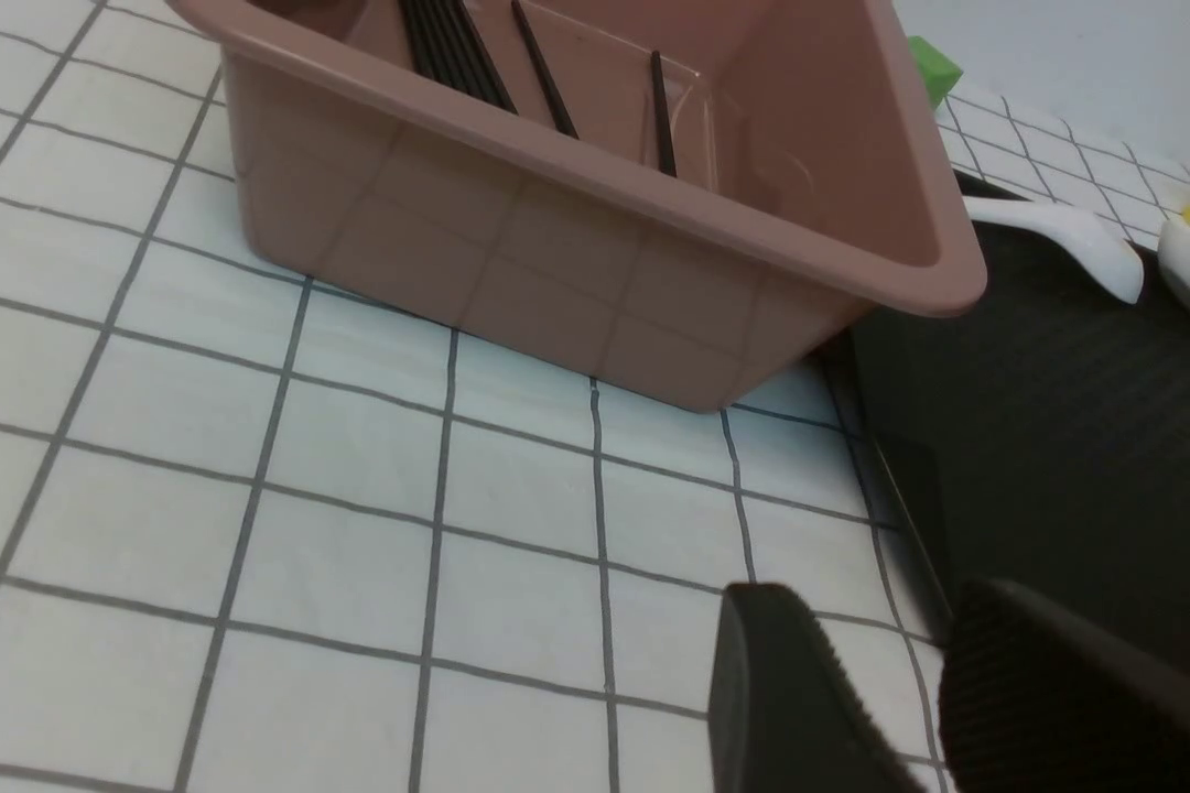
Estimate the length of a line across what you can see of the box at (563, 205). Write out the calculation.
Physical size: about 19.7 cm
Edge pixels: (240, 205), (964, 205)
Size in the image = 964 - 240 = 724 px
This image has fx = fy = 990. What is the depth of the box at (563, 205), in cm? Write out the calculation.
Depth = focal length * physical size / size in the image = 990 * 19.7 / 724 = 26.9 cm
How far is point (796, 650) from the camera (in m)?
0.10
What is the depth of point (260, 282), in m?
0.29
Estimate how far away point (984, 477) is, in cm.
34.7
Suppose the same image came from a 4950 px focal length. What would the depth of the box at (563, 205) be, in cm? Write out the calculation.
Depth = focal length * physical size / size in the image = 4950 * 19.7 / 724 = 134.7 cm
